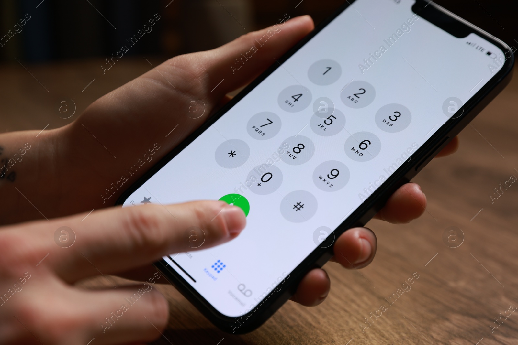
* **the button 1 breadth:** 1.3 centimeters
* **width (the gray circular key @ <331, 176>):** 1.2 centimeters
* **the button 1 distance to camera:** 20.2 centimeters
